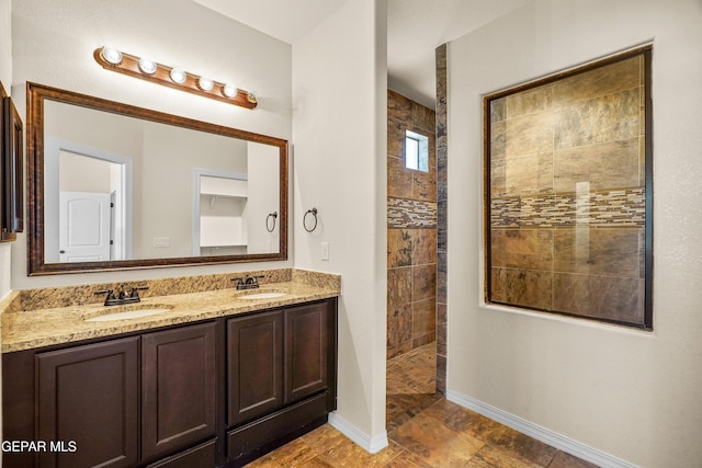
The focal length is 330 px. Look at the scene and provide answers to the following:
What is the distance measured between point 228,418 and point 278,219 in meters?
1.36

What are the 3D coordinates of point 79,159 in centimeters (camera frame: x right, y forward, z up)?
(-147, 180, 40)

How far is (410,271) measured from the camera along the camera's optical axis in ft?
12.2

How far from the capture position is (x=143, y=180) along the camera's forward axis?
2020mm

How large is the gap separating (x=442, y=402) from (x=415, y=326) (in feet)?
4.05

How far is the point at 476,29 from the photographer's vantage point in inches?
97.0

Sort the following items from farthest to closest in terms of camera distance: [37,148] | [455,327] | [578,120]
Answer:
[455,327] > [578,120] > [37,148]

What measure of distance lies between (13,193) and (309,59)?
1953 mm

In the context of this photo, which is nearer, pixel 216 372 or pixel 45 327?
pixel 45 327

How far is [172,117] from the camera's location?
2.11 meters

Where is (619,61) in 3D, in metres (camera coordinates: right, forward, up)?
(1.49, 1.85, 0.96)

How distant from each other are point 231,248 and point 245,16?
5.32 ft

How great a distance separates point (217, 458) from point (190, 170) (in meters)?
1.71

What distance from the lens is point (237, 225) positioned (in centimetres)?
240

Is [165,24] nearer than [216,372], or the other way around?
[216,372]

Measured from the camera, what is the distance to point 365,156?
2072 mm

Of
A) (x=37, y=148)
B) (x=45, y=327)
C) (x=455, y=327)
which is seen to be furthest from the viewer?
(x=455, y=327)

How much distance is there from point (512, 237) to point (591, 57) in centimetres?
115

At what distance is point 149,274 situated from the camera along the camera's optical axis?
2016 mm

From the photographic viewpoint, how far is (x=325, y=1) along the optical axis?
217 centimetres

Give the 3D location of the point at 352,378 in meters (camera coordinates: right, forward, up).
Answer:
(0.01, 2.19, -0.95)

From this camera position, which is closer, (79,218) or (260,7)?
(79,218)

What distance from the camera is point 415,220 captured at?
3750 mm
